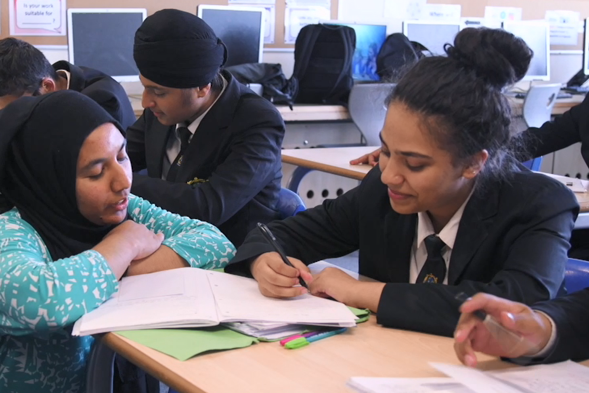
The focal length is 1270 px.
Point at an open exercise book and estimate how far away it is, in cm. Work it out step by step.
Location: (203, 304)
Edge pixels: (86, 314), (353, 314)
Apparent span = 353 − 86 = 267 px
Real span ≈ 38.6 cm
Depth = focal length × real span / apparent span = 1270 × 38.6 / 267 = 183.6 cm
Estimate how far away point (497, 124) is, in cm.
191.0
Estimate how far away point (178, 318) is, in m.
1.75
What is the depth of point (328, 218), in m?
2.19
